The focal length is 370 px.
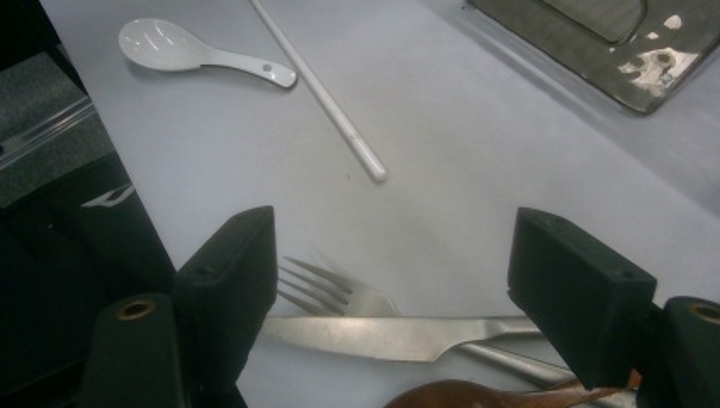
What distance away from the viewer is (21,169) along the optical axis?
108.5 centimetres

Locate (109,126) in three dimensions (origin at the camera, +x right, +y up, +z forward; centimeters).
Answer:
(-17.6, 5.5, 25.8)

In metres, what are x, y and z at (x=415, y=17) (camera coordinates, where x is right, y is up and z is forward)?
(0.041, 0.138, 0.272)

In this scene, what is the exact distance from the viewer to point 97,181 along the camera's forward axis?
35.5 cm

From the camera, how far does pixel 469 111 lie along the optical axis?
0.762 feet

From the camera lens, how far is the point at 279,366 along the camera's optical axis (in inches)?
7.09

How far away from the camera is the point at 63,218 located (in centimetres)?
28.7

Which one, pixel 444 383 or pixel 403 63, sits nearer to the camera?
pixel 444 383

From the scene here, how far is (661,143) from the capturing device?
0.689 ft

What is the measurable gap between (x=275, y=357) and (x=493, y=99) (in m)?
0.20

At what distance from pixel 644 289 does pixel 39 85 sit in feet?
5.40

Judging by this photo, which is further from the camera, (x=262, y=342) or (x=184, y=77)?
(x=184, y=77)

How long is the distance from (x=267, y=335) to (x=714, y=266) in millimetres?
223

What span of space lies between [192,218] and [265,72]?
11.1 cm

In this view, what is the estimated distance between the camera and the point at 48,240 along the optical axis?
25.8cm

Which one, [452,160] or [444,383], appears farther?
[452,160]

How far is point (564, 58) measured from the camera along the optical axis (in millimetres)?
231

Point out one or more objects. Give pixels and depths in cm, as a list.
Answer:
- steel knife [382,334]: 17.3 cm
